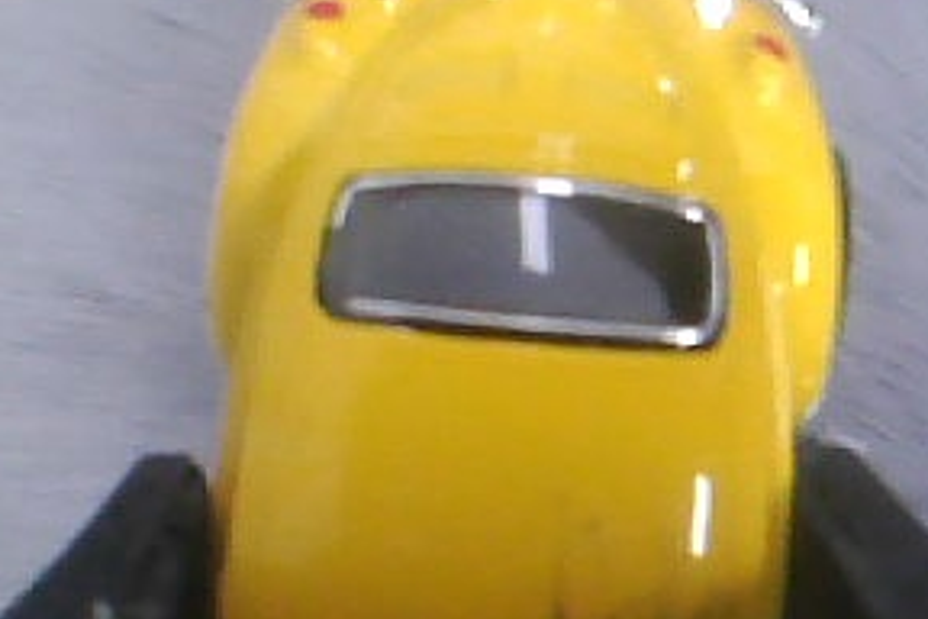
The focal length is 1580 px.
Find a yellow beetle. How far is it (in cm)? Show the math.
Location: (533, 204)
Edges: (222, 458), (787, 497)
Apparent span = √((787 − 222)² + (497 − 458)²) = 566 px
Real span ≈ 3.7 cm
Distance from the camera = focal length × real span ÷ apparent span = 1580 × 3.7 ÷ 566 = 10.3 cm
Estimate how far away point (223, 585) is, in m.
0.10
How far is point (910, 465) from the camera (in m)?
0.25
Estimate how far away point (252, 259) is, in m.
0.11
